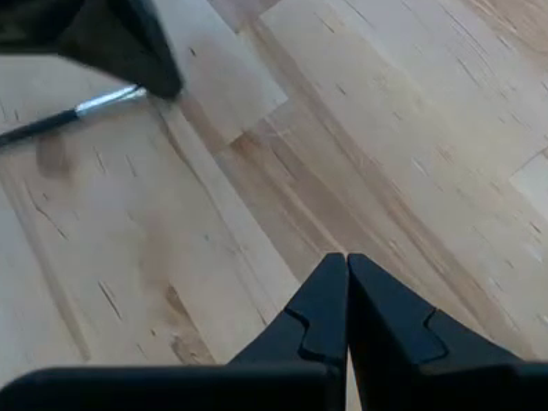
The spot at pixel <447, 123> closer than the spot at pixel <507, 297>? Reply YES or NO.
NO
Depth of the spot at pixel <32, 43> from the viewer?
~14.9 centimetres
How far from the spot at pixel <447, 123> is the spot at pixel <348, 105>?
~4.3 centimetres
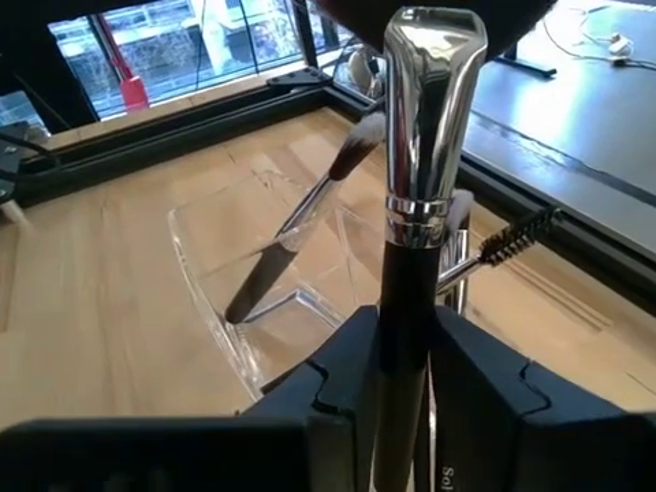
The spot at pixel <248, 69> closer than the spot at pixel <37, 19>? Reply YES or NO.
NO
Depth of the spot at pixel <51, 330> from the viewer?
~28.2 centimetres
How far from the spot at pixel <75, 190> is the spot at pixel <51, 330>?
~19.2 centimetres
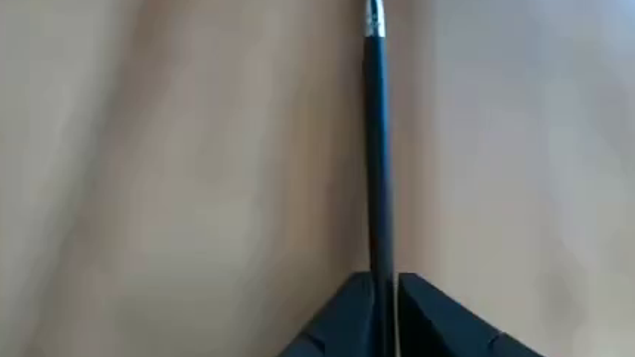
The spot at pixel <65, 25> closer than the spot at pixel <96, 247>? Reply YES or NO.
NO
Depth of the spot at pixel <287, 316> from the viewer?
~10.5 centimetres
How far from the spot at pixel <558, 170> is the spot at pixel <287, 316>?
~9.3 centimetres
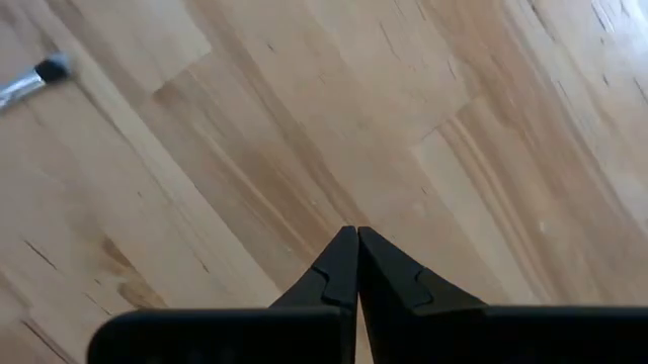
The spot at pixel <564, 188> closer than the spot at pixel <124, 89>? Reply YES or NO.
NO
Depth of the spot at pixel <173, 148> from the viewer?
~14.4 centimetres
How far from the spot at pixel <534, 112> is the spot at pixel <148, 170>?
~18.2 centimetres
